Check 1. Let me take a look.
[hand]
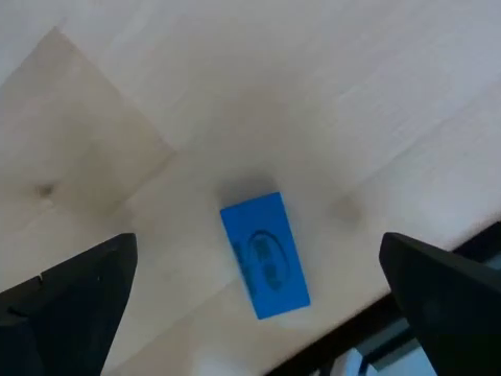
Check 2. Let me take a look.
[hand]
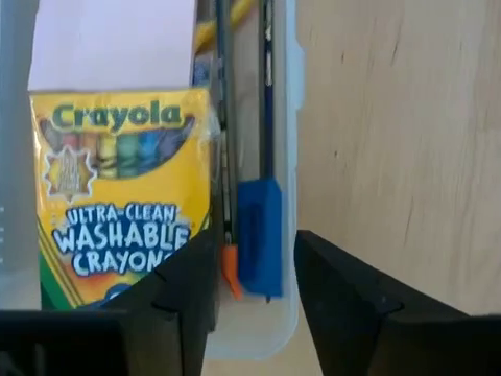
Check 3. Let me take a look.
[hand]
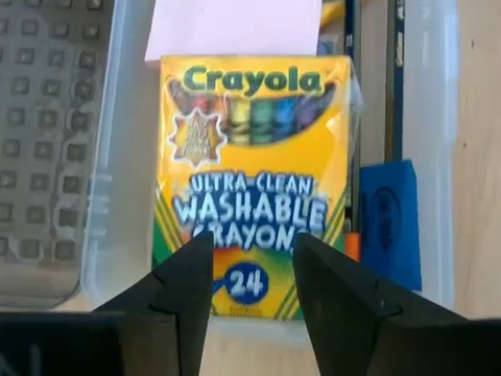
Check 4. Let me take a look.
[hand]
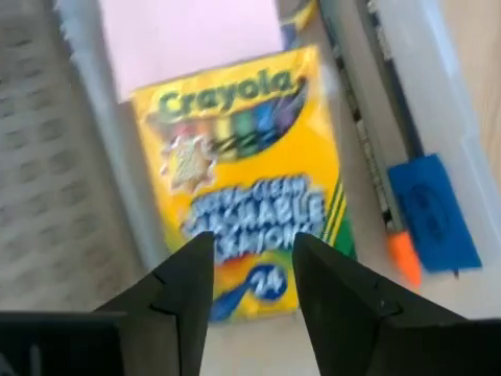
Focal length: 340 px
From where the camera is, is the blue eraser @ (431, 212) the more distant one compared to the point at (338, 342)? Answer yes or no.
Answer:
Yes
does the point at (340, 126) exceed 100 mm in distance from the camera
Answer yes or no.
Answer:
Yes
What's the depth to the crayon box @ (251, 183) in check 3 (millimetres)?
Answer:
123 mm
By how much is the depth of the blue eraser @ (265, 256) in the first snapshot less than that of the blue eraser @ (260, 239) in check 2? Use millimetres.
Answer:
22 mm
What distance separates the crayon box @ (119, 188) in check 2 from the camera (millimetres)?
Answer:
129 mm
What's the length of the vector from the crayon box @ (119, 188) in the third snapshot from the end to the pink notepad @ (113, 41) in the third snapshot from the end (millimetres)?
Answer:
71 mm
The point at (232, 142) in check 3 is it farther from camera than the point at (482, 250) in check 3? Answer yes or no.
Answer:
No
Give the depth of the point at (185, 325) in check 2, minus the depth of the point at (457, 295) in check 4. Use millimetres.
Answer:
-98 mm
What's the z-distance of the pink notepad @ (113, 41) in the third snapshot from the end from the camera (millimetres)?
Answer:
150 mm
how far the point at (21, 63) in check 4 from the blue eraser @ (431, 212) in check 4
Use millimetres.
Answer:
215 mm
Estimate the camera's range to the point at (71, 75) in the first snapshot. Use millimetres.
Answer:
97 mm
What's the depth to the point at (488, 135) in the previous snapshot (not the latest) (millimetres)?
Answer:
155 mm
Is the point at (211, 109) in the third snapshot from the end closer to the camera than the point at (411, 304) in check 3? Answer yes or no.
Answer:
No
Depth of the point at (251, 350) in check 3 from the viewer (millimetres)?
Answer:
152 mm
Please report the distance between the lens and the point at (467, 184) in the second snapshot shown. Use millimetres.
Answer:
162 mm
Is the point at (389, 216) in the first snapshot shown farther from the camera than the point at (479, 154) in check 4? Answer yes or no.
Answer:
No
